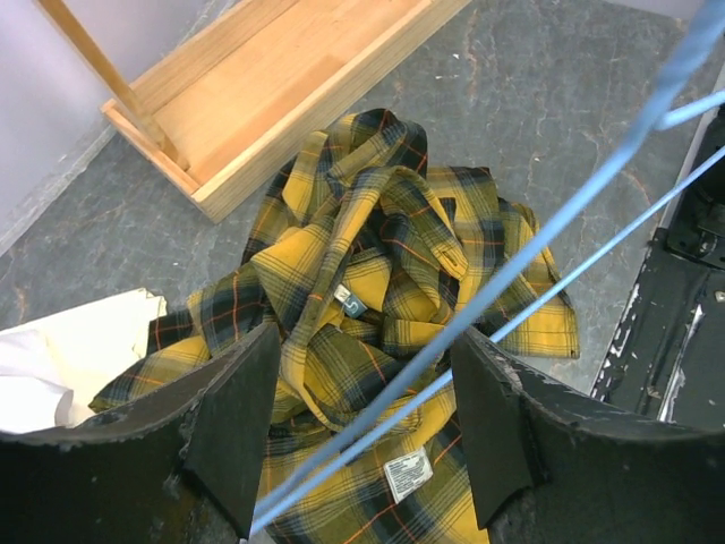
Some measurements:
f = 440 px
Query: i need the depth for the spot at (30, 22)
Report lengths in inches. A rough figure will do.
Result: 20 inches, roughly.
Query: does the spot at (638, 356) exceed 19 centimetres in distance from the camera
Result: yes
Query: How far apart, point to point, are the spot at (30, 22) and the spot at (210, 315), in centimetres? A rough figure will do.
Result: approx 42 centimetres
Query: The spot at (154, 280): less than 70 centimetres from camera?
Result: yes
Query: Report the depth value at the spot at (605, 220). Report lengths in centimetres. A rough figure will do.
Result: 50 centimetres or so.
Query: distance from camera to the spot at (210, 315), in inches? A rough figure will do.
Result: Roughly 15 inches from the viewpoint.
